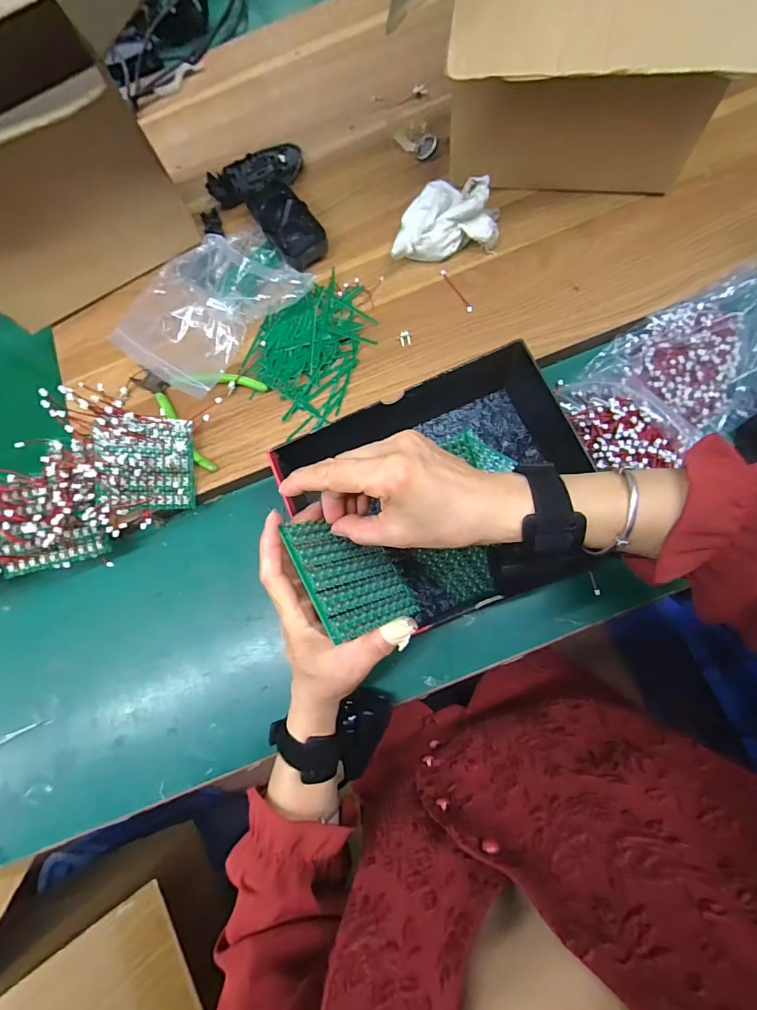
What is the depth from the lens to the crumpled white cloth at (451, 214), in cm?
44.0
